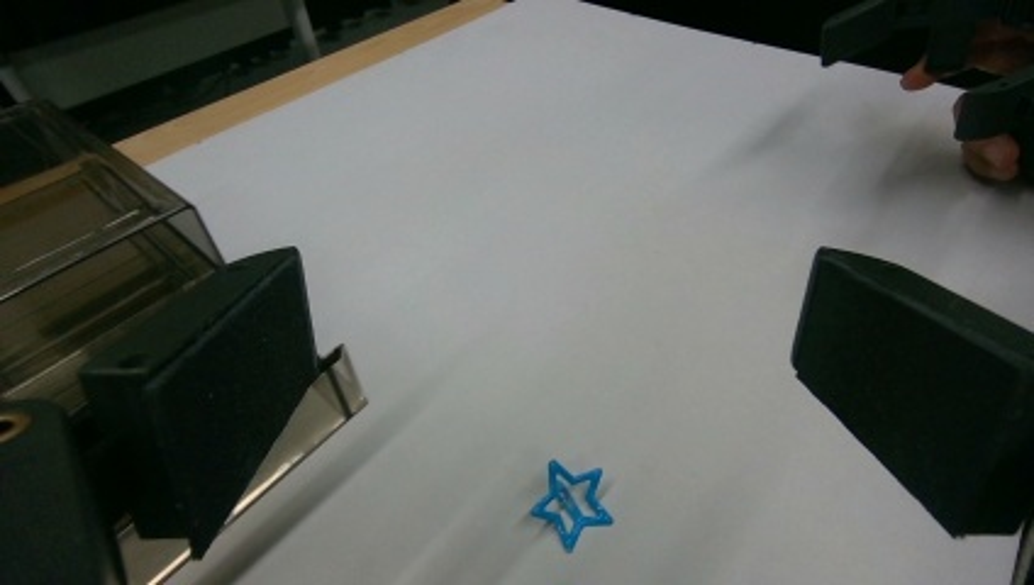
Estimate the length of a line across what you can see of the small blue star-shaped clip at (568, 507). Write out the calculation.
Physical span: about 2.7 cm
Edge pixels: (538, 502), (608, 514)
Span in the image = sqrt((608 - 538)^2 + (514 - 502)^2) = 71 px
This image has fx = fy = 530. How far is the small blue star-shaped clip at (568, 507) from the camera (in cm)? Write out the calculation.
Distance from the camera = focal length * physical span / span in the image = 530 * 2.7 / 71 = 20.2 cm
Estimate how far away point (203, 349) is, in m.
0.064
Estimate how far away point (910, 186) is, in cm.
32.5
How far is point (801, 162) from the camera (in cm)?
35.0
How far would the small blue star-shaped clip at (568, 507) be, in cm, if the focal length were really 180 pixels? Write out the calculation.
Distance from the camera = focal length * physical span / span in the image = 180 * 2.7 / 71 = 6.8 cm
